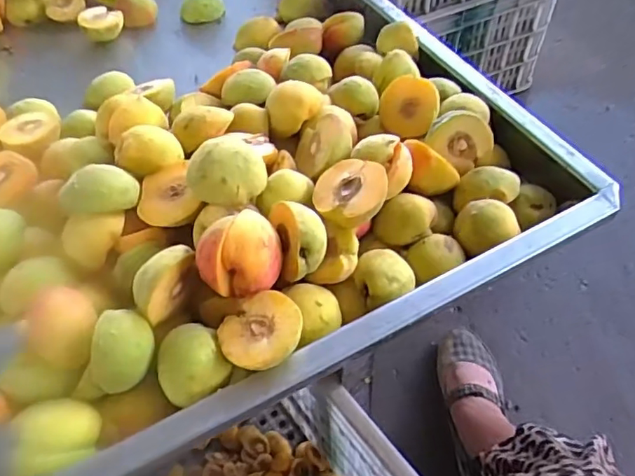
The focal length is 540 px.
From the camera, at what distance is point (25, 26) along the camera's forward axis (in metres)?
0.797

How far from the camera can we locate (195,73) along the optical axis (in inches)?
27.85

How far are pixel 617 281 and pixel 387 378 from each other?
1.642 ft

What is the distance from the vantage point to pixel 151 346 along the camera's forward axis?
385mm

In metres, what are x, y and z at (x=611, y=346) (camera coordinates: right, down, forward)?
(0.505, 0.186, 0.929)

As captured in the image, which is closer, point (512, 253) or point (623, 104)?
point (512, 253)

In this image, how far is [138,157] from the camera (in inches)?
18.69

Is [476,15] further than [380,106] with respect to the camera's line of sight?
Yes

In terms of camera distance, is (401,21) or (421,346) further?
(421,346)

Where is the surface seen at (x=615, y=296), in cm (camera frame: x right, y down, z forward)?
(55.0, 10.8, 99.7)

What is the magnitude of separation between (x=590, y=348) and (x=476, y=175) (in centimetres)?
58.5

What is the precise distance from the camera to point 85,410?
368 millimetres

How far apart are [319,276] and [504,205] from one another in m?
0.172

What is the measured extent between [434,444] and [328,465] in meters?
0.172

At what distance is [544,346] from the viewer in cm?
93.1

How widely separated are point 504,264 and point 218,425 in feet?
0.822

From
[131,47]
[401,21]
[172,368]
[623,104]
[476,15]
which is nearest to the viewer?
[172,368]

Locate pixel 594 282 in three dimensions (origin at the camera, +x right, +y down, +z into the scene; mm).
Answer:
(519, 83, 1012)

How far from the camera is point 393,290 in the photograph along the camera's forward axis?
42.1cm

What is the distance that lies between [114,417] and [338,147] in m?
0.281

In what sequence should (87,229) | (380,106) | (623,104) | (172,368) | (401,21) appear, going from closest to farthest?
(172,368)
(87,229)
(380,106)
(401,21)
(623,104)

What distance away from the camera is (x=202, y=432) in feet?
1.164

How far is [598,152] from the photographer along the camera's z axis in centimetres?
123.2
